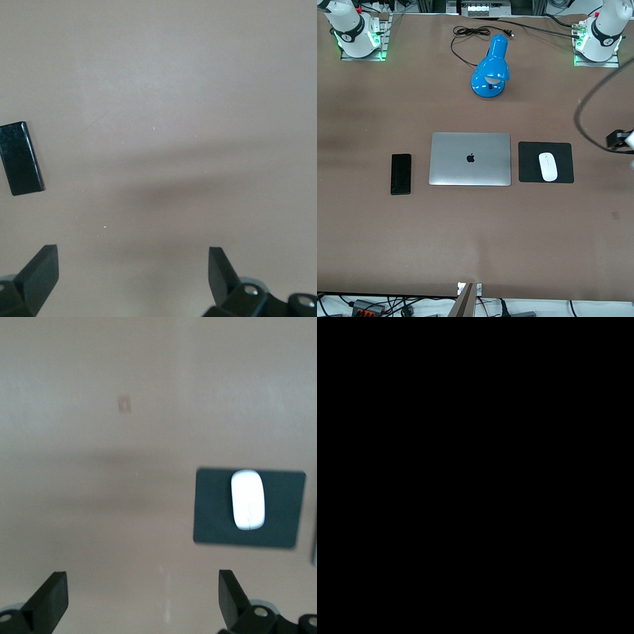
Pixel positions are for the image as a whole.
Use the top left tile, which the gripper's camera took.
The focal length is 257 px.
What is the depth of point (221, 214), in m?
0.567
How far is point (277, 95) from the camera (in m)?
0.517
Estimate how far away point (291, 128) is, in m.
0.528
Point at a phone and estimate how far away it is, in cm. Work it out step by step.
Location: (18, 159)
Edges: (8, 124), (29, 193)
Apparent size = sqrt((29 - 8)**2 + (193 - 124)**2) = 72 px
Actual size ~ 15.7 cm
Depth = focal length * actual size / apparent size = 257 * 15.7 / 72 = 56.0 cm
